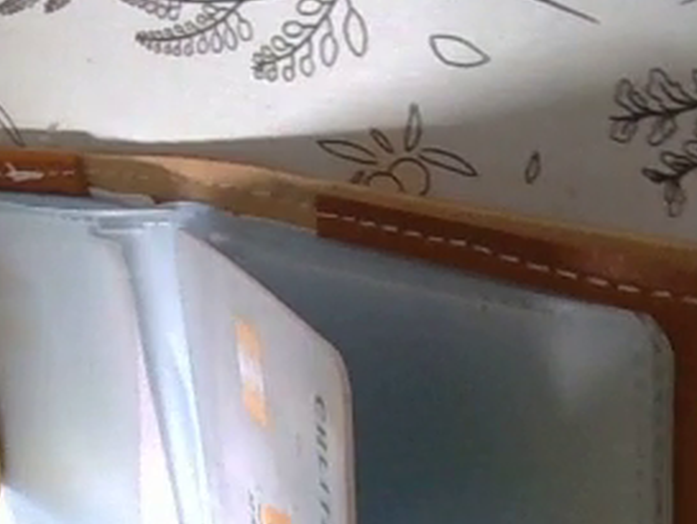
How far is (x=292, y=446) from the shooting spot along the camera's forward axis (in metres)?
0.11

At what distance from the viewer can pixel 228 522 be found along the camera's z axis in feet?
0.43

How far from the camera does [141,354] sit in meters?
0.14

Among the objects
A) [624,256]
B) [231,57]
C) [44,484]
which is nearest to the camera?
[624,256]

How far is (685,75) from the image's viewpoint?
0.310ft

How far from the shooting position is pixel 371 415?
0.378ft

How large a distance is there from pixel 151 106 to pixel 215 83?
11 mm

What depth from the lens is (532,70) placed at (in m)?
0.10

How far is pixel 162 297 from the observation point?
0.13 metres

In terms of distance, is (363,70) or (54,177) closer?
(363,70)

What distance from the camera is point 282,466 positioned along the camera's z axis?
0.11 meters

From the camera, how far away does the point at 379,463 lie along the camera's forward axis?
11.7cm

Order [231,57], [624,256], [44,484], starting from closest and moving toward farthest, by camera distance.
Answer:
[624,256]
[231,57]
[44,484]

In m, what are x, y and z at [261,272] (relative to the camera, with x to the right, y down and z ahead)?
(-0.010, 0.001, 0.117)

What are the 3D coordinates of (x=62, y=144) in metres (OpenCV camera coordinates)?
(-0.041, -0.017, 0.142)

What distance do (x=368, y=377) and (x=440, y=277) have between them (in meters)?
0.02

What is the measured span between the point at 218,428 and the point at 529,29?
6.3 cm

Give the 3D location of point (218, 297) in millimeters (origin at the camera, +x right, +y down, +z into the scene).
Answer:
(-16, 4, 121)

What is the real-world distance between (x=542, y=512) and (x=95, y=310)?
6.7 centimetres

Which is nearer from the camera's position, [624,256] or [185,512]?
[624,256]

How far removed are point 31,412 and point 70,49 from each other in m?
0.06

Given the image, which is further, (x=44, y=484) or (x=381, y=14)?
(x=44, y=484)

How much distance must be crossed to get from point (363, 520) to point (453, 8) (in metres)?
0.06
